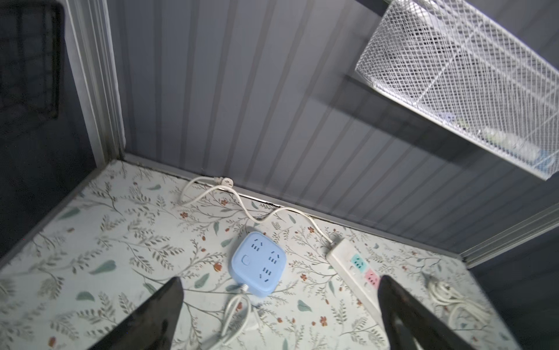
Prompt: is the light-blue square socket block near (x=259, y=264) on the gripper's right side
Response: Nope

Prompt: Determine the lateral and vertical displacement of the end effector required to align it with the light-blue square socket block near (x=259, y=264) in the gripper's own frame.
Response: Move the gripper 0.036 m to the left and 0.228 m down.

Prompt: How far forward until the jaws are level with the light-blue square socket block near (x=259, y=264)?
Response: Estimated 0.207 m.

